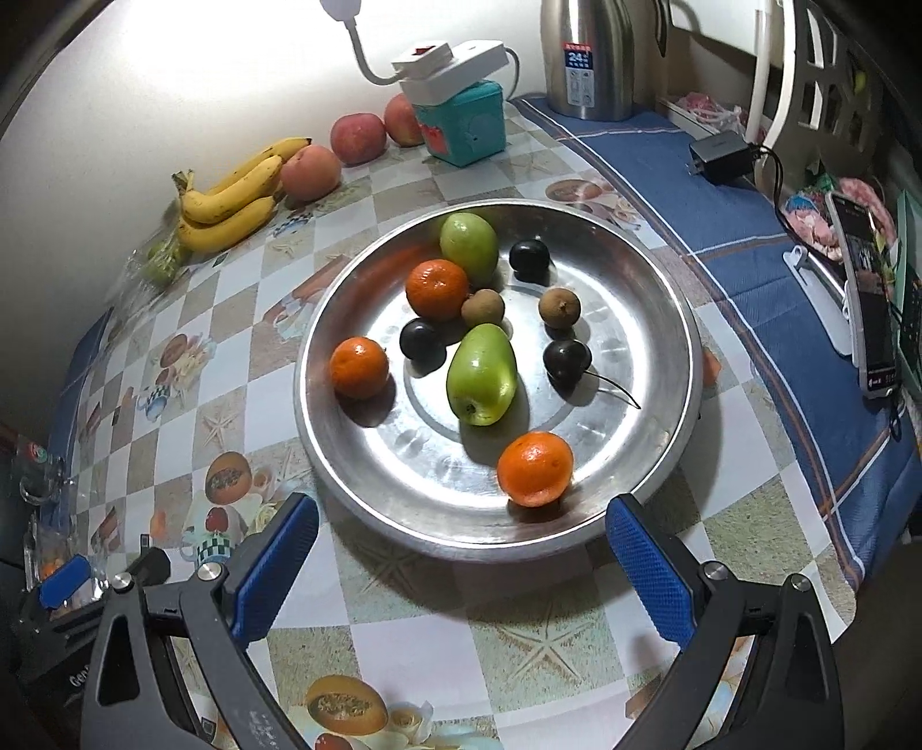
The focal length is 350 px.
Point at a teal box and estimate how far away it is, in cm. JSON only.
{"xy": [464, 127], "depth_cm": 27.4}
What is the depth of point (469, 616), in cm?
15.3
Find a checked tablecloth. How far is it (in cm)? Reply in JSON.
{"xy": [404, 595], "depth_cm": 16.4}
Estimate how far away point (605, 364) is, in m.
0.196
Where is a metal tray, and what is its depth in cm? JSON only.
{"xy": [663, 300], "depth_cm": 17.8}
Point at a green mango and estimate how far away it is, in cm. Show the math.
Location: (482, 375)
Endpoints: (464, 424), (503, 329)
Size in the image = √((503 - 464)² + (424 - 329)²) = 103 px
True size ≈ 5.4 cm
Distance from the camera = focal length × true size / size in the image = 350 × 5.4 / 103 = 18.3 cm
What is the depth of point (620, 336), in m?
0.200
